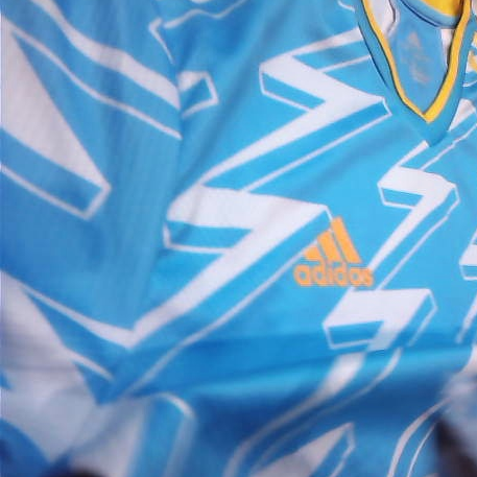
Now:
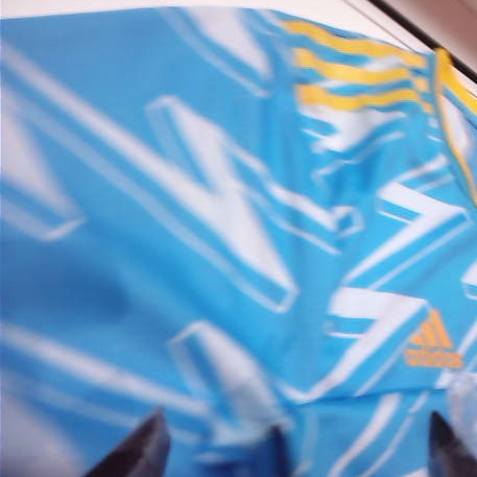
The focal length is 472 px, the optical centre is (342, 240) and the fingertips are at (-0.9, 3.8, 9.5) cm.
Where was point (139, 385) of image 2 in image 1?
out of view
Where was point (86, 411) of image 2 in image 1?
out of view
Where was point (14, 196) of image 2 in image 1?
out of view
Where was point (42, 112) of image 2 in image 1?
out of view
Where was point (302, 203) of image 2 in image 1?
[124, 62]
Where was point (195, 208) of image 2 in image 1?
out of view
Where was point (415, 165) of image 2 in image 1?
[318, 36]
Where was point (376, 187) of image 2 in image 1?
[253, 54]
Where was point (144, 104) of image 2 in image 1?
out of view
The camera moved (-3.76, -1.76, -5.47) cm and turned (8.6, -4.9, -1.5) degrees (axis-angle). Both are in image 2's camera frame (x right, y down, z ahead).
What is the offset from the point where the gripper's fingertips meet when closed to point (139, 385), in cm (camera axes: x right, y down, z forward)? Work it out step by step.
In image 1: out of view, so can't triangulate
Depth ~ 15.7 cm
Right of the camera = (x - centre x) * depth / focal length = (139 - 342) * 15.7 / 472 = -6.8 cm
Down from the camera = (y - centre y) * depth / focal length = (385 - 240) * 15.7 / 472 = 4.8 cm
Offset = (right, down, depth) - fingertips = (-6.8, 4.8, 15.7) - (-0.9, 3.8, 9.5) = (-5.9, 1.0, 6.2) cm
Between the fingers? no
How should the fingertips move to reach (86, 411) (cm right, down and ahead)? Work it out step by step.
In image 1: out of view, so can't triangulate
Depth ~ 14.4 cm
Right of the camera = (x - centre x) * depth / focal length = (86 - 342) * 14.4 / 472 = -7.8 cm
Down from the camera = (y - centre y) * depth / focal length = (411 - 240) * 14.4 / 472 = 5.2 cm
Offset = (right, down, depth) - fingertips = (-7.8, 5.2, 14.4) - (-0.9, 3.8, 9.5) = (-6.9, 1.4, 4.9) cm
Between the fingers? no
